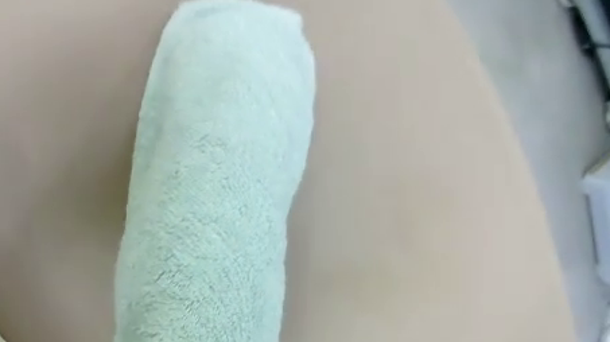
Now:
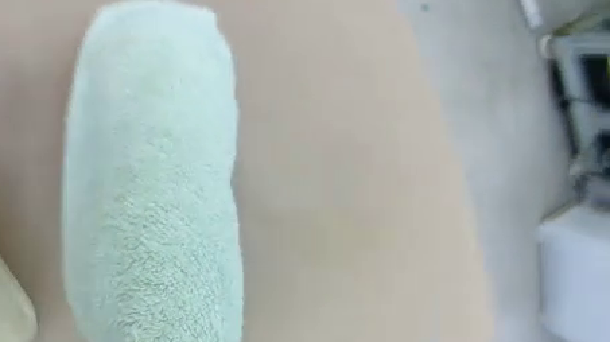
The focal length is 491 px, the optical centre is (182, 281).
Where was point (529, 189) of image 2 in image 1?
[569, 142]
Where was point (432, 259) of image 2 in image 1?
[516, 284]
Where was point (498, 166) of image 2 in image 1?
[536, 123]
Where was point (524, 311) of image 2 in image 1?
[579, 268]
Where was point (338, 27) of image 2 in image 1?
[391, 38]
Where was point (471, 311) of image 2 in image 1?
[556, 328]
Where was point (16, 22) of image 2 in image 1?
[0, 97]
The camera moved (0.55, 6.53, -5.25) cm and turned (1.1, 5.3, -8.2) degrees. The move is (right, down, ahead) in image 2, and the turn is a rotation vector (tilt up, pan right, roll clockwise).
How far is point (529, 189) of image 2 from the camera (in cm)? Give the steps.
Same point in image 1: (569, 142)
Lens distortion: too large to triangulate
Depth by eye: about 145.2 cm
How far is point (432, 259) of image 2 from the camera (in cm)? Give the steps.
Same point in image 1: (516, 284)
Lens distortion: too large to triangulate
Depth by eye: about 40.8 cm
